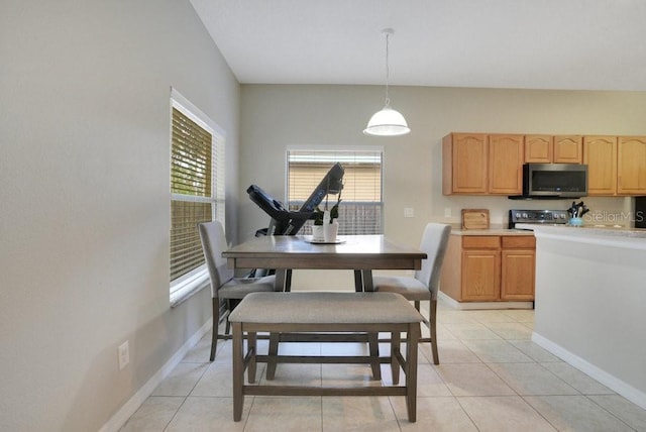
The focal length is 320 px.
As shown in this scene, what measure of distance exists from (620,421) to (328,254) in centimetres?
175

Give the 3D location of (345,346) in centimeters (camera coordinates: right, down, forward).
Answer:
(18, 104, 254)

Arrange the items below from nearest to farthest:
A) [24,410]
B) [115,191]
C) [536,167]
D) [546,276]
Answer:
[24,410], [115,191], [546,276], [536,167]

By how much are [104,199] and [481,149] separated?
379 centimetres

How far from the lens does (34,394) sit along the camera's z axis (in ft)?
3.65

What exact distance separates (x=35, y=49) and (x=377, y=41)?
8.62ft

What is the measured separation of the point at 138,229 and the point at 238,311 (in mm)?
741

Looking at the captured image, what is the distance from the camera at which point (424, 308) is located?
3605 millimetres

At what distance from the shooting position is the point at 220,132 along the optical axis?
3260 millimetres

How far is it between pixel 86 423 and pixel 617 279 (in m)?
2.91

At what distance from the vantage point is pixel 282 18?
8.69 ft

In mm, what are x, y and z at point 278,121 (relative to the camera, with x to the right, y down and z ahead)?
(-569, -1195, 4039)

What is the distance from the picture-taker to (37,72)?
3.65 feet

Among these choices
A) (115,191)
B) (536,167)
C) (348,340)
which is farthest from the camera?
(536,167)

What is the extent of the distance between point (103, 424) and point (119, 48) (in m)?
1.79

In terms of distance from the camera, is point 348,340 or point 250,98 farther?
point 250,98

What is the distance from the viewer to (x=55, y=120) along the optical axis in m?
1.18

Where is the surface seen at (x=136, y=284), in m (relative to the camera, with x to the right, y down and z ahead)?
(-1.02, 0.37, 1.75)

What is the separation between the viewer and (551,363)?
231 cm

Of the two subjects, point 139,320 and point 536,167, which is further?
point 536,167

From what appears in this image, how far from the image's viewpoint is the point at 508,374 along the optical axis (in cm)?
215

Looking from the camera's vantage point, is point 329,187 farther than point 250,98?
No

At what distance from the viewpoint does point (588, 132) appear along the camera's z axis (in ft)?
13.5
